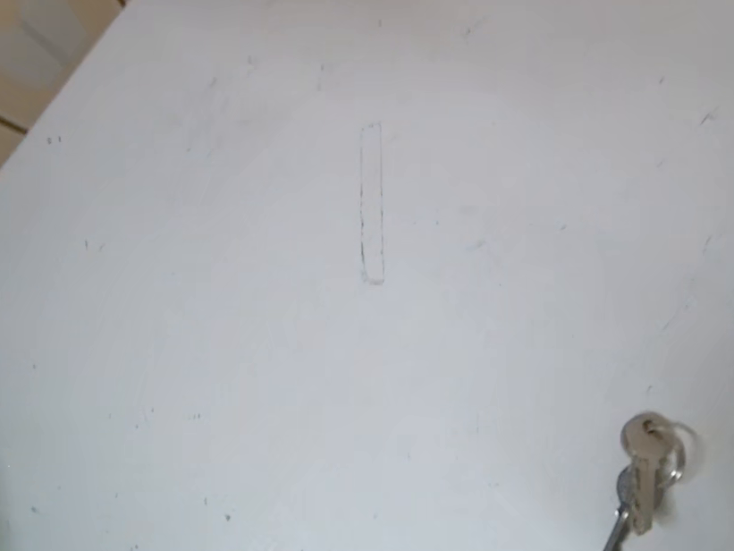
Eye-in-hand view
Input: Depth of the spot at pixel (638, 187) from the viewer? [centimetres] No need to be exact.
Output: Approximately 24 centimetres.
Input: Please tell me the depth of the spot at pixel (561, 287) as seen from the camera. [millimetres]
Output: Approximately 241 millimetres.
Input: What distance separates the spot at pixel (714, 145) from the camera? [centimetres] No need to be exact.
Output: Approximately 23 centimetres.
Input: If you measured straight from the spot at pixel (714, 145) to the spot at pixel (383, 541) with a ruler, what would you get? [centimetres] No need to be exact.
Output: Approximately 20 centimetres.
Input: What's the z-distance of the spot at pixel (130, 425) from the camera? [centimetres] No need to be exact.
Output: Approximately 33 centimetres.
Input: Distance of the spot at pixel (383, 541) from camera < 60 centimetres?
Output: Yes.
